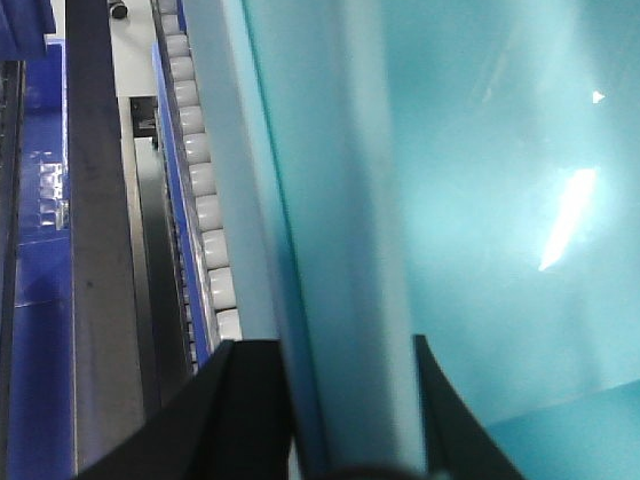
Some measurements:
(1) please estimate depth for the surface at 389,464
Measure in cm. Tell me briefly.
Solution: 8cm from the camera.
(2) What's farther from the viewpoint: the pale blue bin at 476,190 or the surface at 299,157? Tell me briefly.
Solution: The pale blue bin at 476,190, it's more distant.
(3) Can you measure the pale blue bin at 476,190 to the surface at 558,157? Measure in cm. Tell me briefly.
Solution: approx 4cm
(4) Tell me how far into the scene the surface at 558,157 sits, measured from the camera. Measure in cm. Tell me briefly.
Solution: It's 22cm away.
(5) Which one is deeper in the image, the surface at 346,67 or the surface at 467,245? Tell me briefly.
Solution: The more distant is the surface at 467,245.
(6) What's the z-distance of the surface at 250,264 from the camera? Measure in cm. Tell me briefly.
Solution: I'd estimate 13cm.
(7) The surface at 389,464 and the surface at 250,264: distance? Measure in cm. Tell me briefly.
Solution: Around 6cm.
